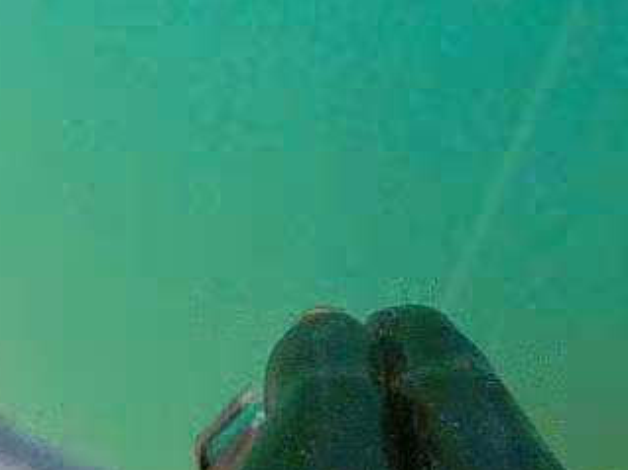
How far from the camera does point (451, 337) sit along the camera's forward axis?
8.6cm

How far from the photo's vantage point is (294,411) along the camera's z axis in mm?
71

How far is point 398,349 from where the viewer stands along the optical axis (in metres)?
0.08

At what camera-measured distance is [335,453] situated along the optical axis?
6.4 centimetres

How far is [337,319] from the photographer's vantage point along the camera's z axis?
0.09 m

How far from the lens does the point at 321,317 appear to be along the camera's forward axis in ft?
0.30

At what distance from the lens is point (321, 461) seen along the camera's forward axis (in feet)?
0.21

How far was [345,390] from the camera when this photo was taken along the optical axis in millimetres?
72

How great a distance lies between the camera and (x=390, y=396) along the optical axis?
3.02 inches
